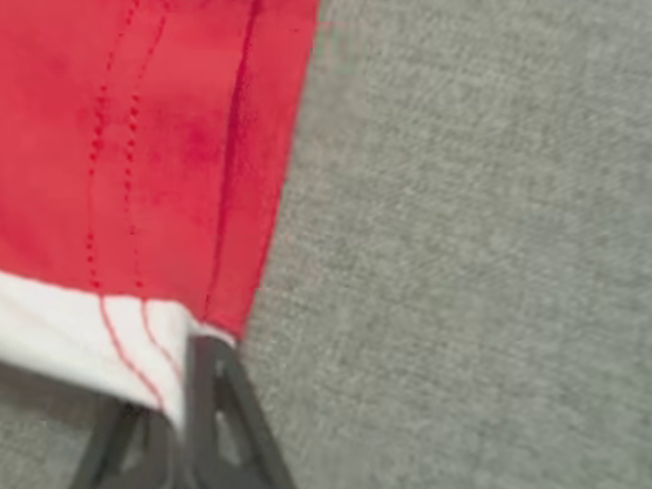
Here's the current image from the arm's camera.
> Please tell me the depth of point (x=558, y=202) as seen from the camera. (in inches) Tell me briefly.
In camera coordinates, point (x=558, y=202) has a depth of 4.9 inches.
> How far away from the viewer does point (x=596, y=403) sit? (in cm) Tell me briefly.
The z-distance from the camera to point (x=596, y=403) is 11.2 centimeters.
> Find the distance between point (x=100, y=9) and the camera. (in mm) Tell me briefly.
In camera coordinates, point (x=100, y=9) has a depth of 130 millimeters.
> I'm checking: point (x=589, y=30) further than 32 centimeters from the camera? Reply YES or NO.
NO
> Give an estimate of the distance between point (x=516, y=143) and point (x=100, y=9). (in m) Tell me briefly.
The straight-line distance between point (x=516, y=143) and point (x=100, y=9) is 0.067 meters.
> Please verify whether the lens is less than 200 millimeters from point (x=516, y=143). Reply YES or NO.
YES
